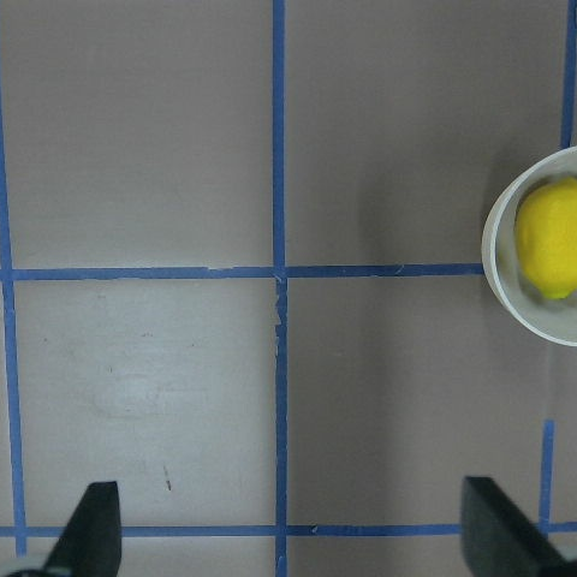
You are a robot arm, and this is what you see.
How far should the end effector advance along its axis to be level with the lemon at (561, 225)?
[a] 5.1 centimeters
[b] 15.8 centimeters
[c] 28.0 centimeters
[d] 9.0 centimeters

[c] 28.0 centimeters

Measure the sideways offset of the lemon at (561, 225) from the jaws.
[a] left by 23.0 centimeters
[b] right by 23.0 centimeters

[b] right by 23.0 centimeters

